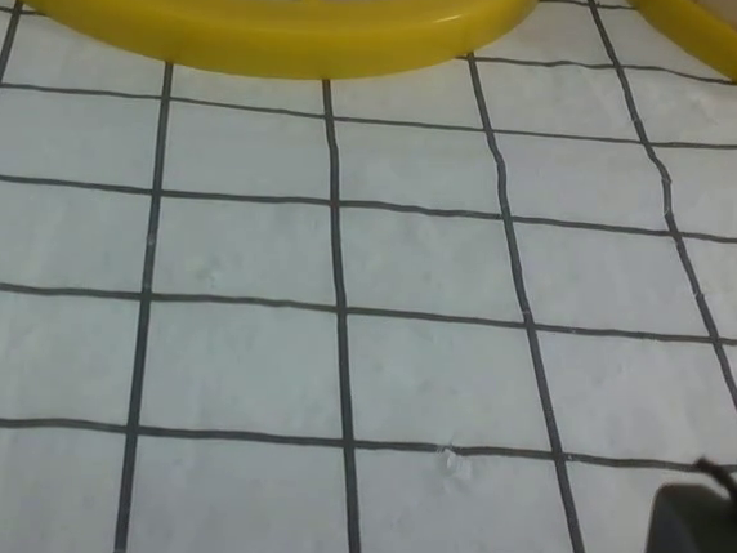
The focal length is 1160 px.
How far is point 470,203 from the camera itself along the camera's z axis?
32.9 cm

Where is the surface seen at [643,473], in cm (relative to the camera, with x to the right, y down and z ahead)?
(6.2, 4.5, 27.2)

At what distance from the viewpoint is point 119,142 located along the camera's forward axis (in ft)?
1.046

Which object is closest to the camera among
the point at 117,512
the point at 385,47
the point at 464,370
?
the point at 117,512

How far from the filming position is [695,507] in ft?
0.364

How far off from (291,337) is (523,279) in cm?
6.8

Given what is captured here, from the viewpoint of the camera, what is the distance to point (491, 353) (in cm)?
28.9

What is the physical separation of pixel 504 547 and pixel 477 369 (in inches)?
1.94

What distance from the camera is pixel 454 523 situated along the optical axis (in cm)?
25.2

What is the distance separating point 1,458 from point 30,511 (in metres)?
0.015

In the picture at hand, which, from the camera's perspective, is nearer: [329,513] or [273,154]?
[329,513]

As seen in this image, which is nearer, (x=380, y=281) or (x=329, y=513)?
(x=329, y=513)

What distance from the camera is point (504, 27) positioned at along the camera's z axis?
0.392 m

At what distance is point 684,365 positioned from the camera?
29.9 cm

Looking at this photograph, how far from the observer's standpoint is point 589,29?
1.339ft

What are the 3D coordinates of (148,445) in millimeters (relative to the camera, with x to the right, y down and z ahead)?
(-48, 37, 249)

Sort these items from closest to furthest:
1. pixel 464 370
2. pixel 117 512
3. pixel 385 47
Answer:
pixel 117 512
pixel 464 370
pixel 385 47

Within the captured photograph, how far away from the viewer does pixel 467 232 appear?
319 mm

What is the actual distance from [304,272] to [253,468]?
0.208 ft

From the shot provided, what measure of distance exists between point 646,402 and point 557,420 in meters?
0.025

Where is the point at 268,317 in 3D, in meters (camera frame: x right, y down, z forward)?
(-0.024, 0.010, 0.283)

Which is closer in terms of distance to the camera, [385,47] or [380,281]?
[380,281]

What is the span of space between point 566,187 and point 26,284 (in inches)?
6.18
